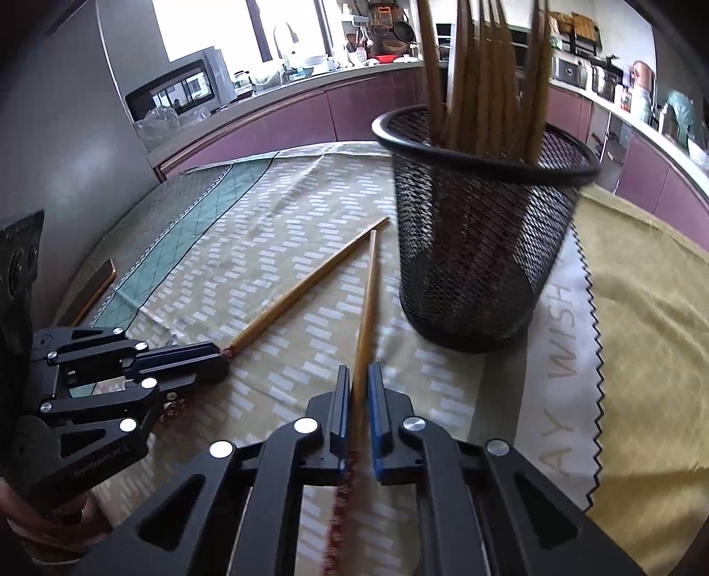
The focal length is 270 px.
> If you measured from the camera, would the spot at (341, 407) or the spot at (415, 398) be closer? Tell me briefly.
The spot at (341, 407).
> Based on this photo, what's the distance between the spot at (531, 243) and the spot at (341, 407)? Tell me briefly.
0.086 metres
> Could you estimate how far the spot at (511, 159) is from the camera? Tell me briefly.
Depth: 0.090 metres.
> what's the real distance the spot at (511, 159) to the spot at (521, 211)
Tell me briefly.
Around 0.048 metres, point to point.
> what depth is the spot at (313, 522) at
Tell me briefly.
About 0.090 metres from the camera.
